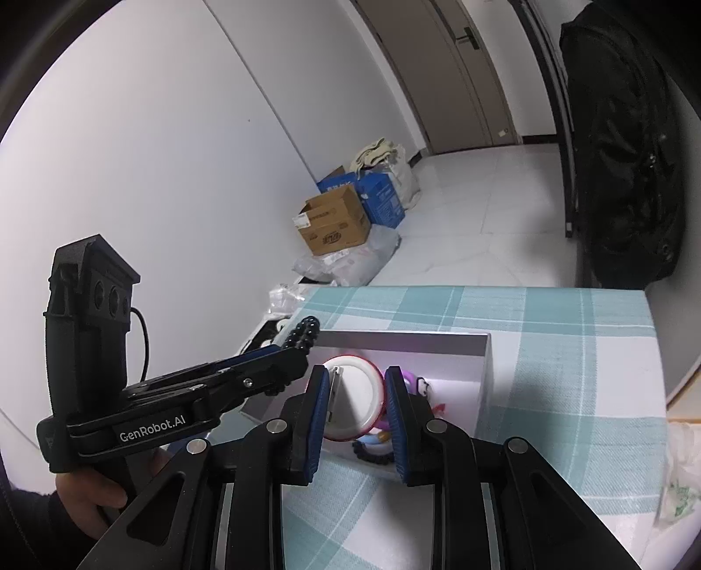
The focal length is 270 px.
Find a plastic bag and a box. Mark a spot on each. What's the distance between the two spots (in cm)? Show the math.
Plastic bag: pixel (356, 266), depth ≈ 106.9 cm
Box: pixel (332, 222), depth ≈ 108.3 cm
Difference in the image plane ≈ 21.3 cm
Depth difference = 108.3 - 106.9 = 1.4 cm
Straight-line distance = sqrt(difference in the image plane^2 + depth difference^2) = sqrt(21.3^2 + 1.4^2) = 21.3 cm
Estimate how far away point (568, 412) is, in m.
0.141
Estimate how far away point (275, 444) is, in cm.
7.0
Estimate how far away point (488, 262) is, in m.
0.910
